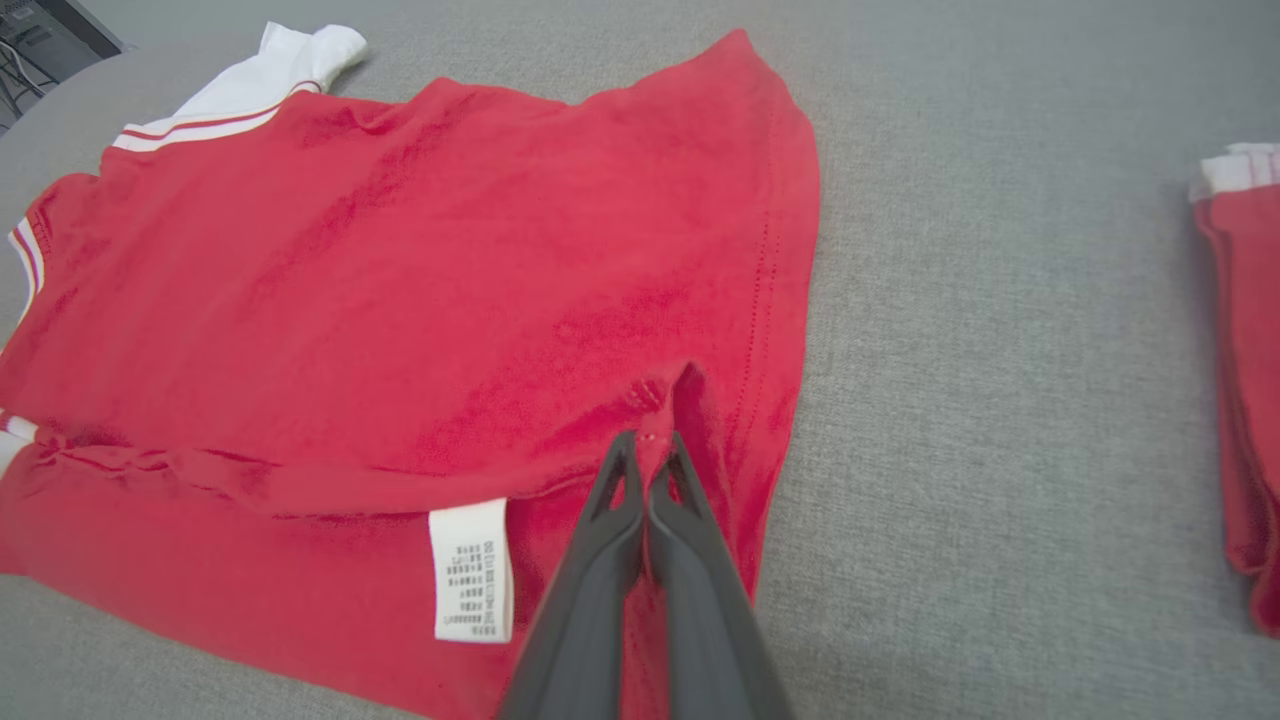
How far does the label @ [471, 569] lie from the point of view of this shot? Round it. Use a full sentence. The label @ [471, 569] appears at a camera distance of 12 centimetres.
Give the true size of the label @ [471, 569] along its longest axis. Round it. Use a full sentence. At full length, the label @ [471, 569] measures close to 3 centimetres.
